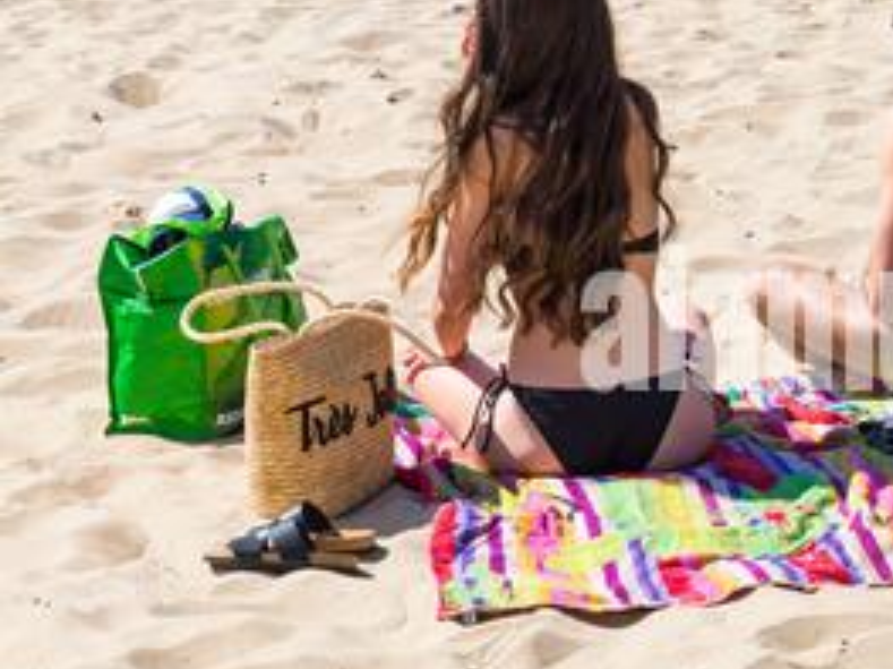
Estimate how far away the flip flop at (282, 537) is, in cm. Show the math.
Opposite edges: (205, 553), (378, 555)
Physical span ≈ 34.0 cm
Span in pixels = sqrt((378 - 205)^2 + (555 - 553)^2) = 173 px
Focal length ≈ 4450 px
Distance from the camera = focal length * physical span / span in pixels = 4450 * 34.0 / 173 = 874.6 cm
